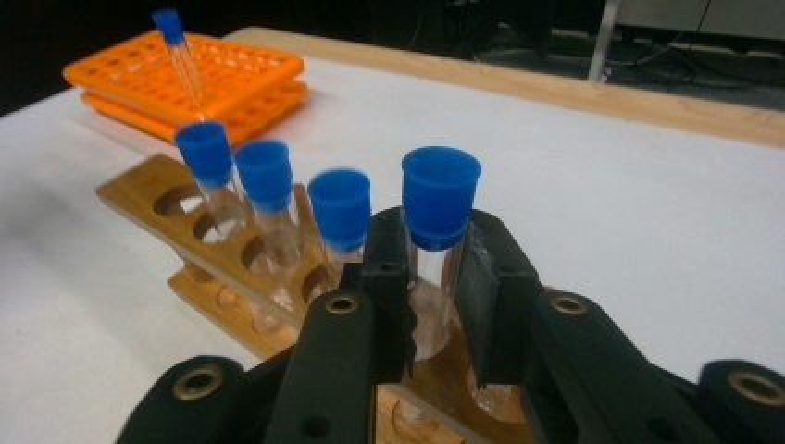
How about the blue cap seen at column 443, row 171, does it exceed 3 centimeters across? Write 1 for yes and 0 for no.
0
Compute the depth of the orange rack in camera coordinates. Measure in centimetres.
38.8 centimeters
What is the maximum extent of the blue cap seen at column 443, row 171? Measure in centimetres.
1.9 centimeters
